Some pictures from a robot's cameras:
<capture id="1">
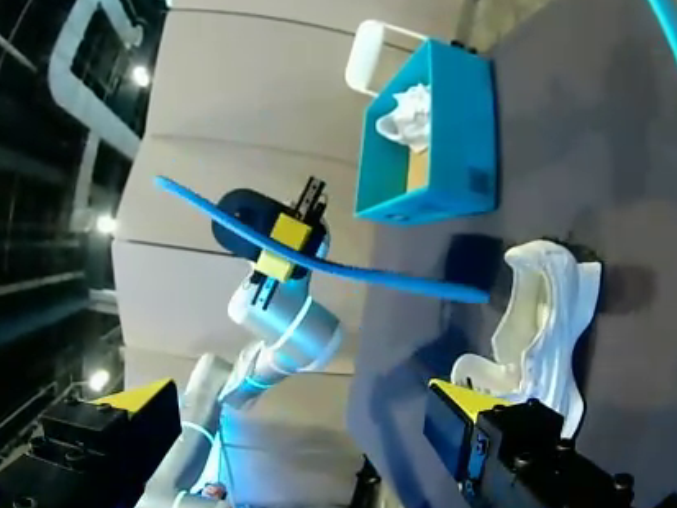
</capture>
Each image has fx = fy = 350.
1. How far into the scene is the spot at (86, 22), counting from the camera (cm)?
292.6 centimetres from the camera.
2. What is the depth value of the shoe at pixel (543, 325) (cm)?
The shoe at pixel (543, 325) sits about 30.8 centimetres away.
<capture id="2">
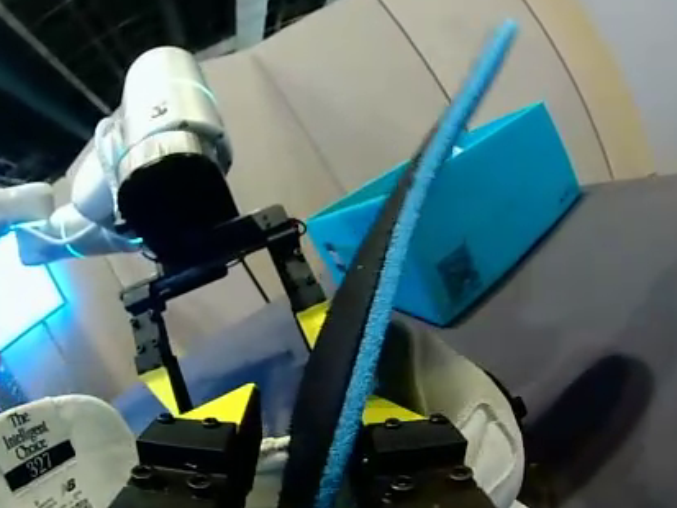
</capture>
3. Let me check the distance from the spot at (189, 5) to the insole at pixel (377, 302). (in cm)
roughly 525.6 centimetres
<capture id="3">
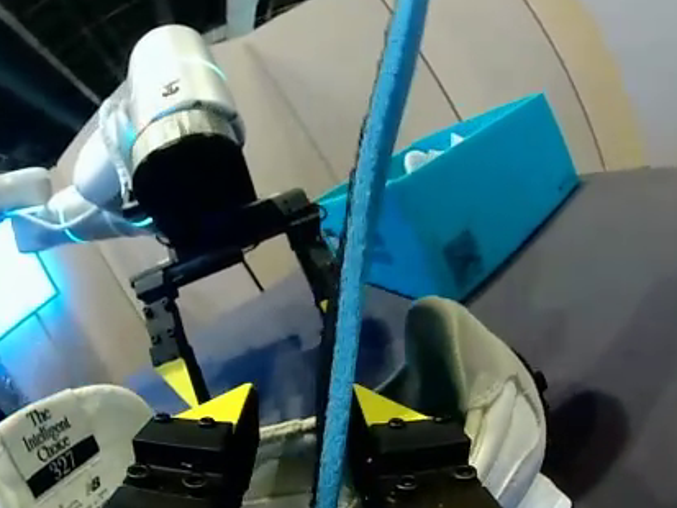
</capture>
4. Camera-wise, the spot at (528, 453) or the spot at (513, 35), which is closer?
The closer one is the spot at (528, 453).
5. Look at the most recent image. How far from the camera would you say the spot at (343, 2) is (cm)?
It's about 160.8 centimetres away.
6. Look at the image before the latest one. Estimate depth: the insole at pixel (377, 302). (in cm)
6.4 centimetres, roughly.
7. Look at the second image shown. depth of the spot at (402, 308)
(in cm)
Approximately 41.1 centimetres.
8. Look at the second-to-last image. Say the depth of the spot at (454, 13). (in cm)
That's 157.2 centimetres.
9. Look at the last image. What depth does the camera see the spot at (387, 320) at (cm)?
About 39.2 centimetres from the camera.
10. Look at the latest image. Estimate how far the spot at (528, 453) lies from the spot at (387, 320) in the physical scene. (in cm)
Somewhere around 29.2 centimetres.
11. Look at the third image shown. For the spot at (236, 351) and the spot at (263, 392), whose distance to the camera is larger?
The spot at (236, 351) is farther.
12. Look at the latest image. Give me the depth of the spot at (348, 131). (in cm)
I'd estimate 180.3 centimetres.
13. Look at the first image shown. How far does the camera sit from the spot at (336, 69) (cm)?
I'd say 185.5 centimetres.
